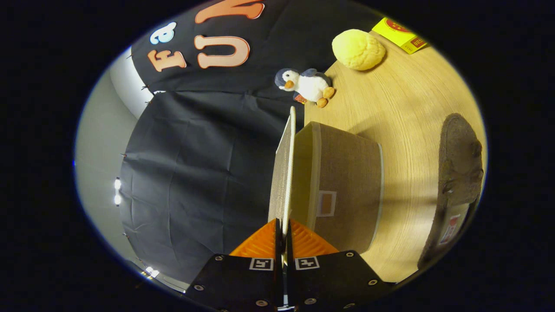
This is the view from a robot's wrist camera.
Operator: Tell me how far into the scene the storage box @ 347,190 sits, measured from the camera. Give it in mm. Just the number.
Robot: 187
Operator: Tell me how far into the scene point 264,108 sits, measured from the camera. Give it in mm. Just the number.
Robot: 948
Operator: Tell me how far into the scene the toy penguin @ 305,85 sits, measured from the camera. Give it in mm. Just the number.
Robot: 438
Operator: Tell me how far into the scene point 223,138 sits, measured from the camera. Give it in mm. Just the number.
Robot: 883
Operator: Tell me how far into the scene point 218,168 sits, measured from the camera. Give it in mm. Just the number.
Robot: 829
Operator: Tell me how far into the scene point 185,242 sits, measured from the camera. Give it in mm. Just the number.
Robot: 625
